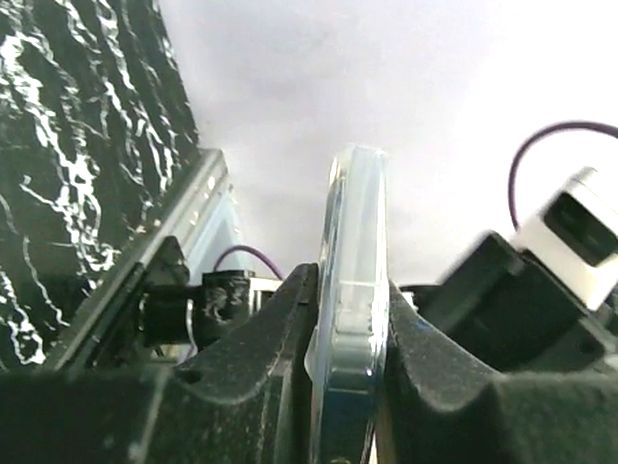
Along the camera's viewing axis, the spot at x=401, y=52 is 0.629 m out.
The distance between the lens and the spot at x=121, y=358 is 0.529 m.
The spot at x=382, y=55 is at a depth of 0.637 m.
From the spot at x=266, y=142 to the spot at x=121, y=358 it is 0.358 m.
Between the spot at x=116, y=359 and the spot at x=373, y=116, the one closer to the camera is the spot at x=116, y=359.
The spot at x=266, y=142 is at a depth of 0.759 m.
